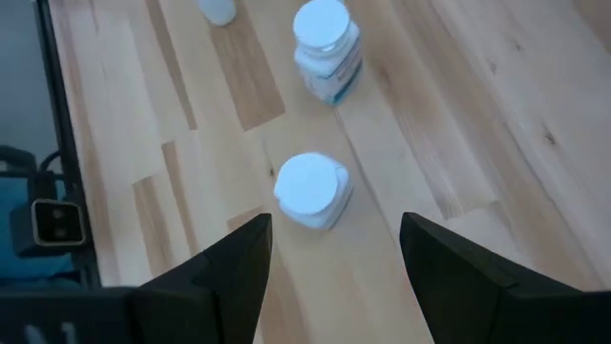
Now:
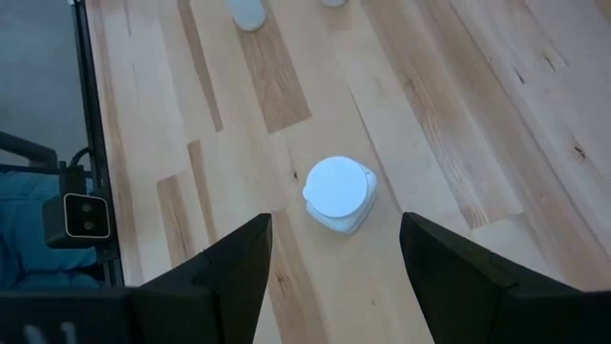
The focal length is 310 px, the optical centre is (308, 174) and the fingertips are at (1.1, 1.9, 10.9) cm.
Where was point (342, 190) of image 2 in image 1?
[313, 186]
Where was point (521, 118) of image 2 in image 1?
[493, 106]
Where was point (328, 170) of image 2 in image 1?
[299, 167]
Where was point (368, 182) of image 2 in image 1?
[339, 176]
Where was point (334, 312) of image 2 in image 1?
[314, 309]
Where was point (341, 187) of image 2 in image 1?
[312, 184]
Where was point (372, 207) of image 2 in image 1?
[348, 202]
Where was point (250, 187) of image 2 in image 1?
[227, 187]
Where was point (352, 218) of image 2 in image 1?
[326, 214]
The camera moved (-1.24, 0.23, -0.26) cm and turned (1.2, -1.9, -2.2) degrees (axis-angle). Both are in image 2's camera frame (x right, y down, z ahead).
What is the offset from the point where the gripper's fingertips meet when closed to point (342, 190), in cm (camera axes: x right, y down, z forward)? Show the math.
Match in image 1: (313, 186)
Lens distortion: small
Corrected for the turn = (313, 186) rotated by (-1.2, 1.9, 2.2) degrees = (323, 193)
Disparity in x = 323 - 342 = -19 px
Pixels from centre = 323 - 308 = 15 px
Depth = (focal length * move right - pixels from centre * move ahead) / disparity = (310 * (-1.24) - 15 * (-0.26)) / (-19) = (-384.4 - (-3.9)) / (-19) = -380.5 / (-19) = 20.0 cm
Right of the camera = (x - centre x) * depth / focal length = (342 - 308) * 20.0 / 310 = 2.2 cm
Down from the camera = (y - centre y) * depth / focal length = (190 - 174) * 20.0 / 310 = 1.0 cm
From the fingertips = (right, down, depth) - fingertips = (2.2, 1.0, 20.0) - (1.1, 1.9, 10.9) = (1.1, -0.9, 9.1) cm
Is that point where the fingertips would close? no
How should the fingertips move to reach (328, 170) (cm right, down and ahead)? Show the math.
Match in image 1: (299, 167)
Lens distortion: small
Corrected for the turn = (299, 167) rotated by (-1.2, 1.9, 2.2) degrees = (309, 173)
Disparity in x = 309 - 328 = -19 px
Pixels from centre = 309 - 308 = 1 px
Depth = (focal length * move right - pixels from centre * move ahead) / disparity = (310 * (-1.24) - 1 * (-0.26)) / (-19) = (-384.4 - (-0.26)) / (-19) = -384.14 / (-19) = 20.2 cm
Right of the camera = (x - centre x) * depth / focal length = (328 - 308) * 20.2 / 310 = 1.3 cm
Down from the camera = (y - centre y) * depth / focal length = (170 - 174) * 20.2 / 310 = -0.3 cm
From the fingertips = (right, down, depth) - fingertips = (1.3, -0.3, 20.2) - (1.1, 1.9, 10.9) = (0.2, -2.2, 9.3) cm
Is that point where the fingertips would close? no
